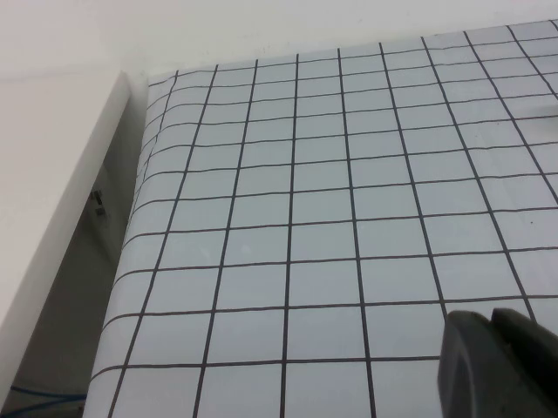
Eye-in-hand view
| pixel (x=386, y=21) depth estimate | 0.65 m |
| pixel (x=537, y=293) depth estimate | 0.34 m |
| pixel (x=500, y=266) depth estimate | 0.36 m |
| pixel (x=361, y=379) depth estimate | 0.31 m |
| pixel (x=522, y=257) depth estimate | 0.36 m |
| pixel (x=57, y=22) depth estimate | 0.66 m |
